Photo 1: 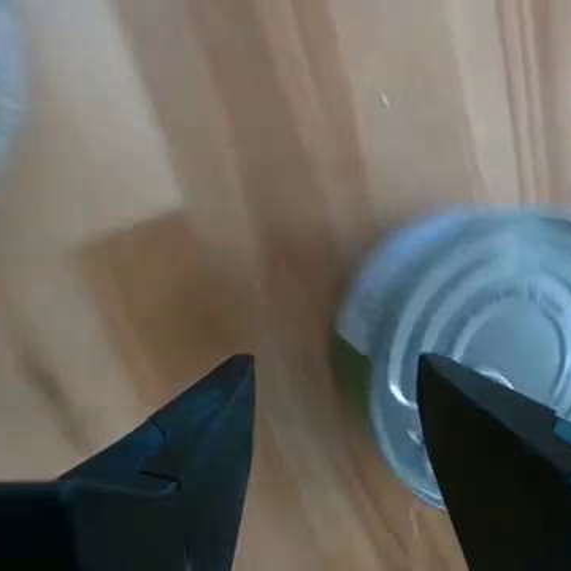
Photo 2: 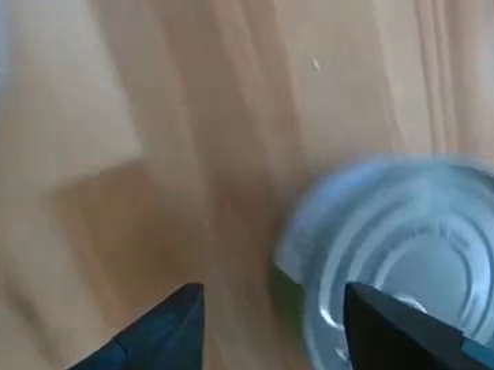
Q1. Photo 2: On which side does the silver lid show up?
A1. Right.

